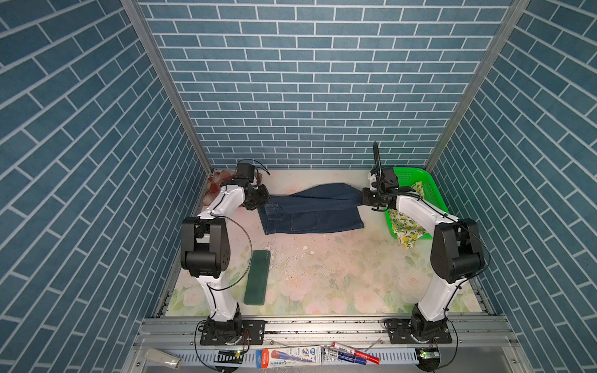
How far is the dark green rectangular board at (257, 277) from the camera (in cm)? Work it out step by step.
Edges: (246, 275), (268, 279)
Physical size: about 8.7 cm
Size in pixels = sqrt((268 - 246)^2 + (279 - 275)^2) = 22 px
Focal length: about 230 px
Distance = focal length * physical size / size in pixels = 230 * 8.7 / 22 = 91.0 cm
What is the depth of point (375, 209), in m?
0.85
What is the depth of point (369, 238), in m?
0.98
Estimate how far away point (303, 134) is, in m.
1.11
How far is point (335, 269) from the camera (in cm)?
89.6
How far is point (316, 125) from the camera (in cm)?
106.7
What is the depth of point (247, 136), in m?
1.12
